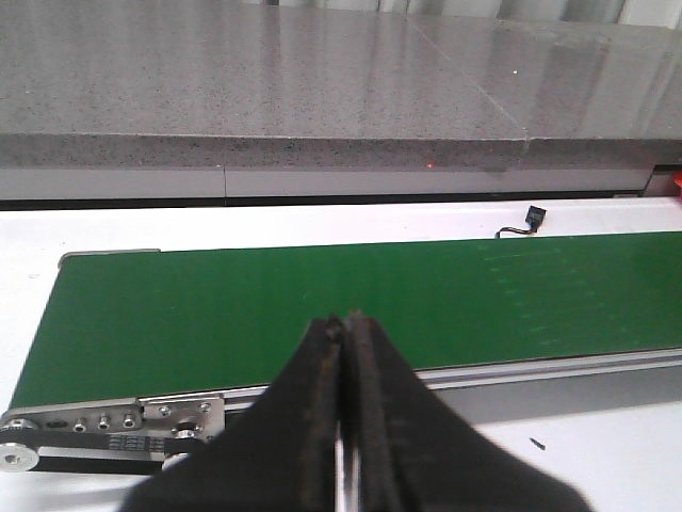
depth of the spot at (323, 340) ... 10.5 centimetres
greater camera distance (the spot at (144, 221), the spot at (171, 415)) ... The spot at (144, 221)
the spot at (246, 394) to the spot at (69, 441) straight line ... 10.6 centimetres
